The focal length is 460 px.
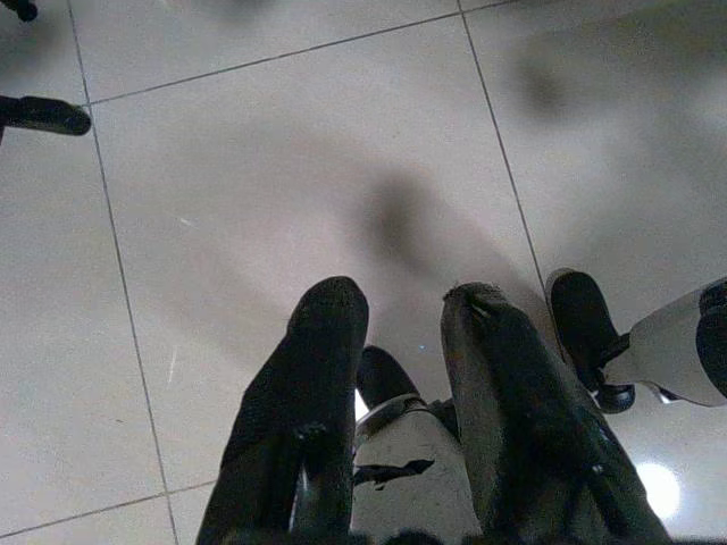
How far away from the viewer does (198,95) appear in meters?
0.657

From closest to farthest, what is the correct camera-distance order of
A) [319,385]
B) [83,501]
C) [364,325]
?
[319,385] < [364,325] < [83,501]

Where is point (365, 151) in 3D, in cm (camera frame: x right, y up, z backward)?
(0.0, 18.3, -64.1)

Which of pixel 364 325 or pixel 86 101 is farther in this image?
pixel 86 101

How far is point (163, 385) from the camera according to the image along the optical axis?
0.623 m

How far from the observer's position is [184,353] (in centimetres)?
62.5

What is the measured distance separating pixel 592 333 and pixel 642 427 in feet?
0.483

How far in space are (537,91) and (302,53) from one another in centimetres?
33.9

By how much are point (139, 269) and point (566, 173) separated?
1.986 feet

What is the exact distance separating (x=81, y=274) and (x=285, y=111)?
1.189 feet

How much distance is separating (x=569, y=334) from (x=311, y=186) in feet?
1.315

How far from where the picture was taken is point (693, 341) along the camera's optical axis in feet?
1.138

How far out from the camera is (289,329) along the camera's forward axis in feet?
0.259

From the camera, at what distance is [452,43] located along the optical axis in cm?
64.9

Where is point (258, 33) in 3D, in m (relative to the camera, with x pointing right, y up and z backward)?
(-0.155, 0.364, -0.661)

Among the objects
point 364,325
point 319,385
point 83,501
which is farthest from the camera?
point 83,501

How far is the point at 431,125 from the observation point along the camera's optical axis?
0.641 metres

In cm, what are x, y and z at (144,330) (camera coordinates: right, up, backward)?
(-30.1, -6.5, -62.9)

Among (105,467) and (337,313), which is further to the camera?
(105,467)

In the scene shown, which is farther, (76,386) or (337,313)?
(76,386)

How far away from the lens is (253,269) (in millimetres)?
632

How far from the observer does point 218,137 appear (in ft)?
2.134

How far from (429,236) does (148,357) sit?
0.416m
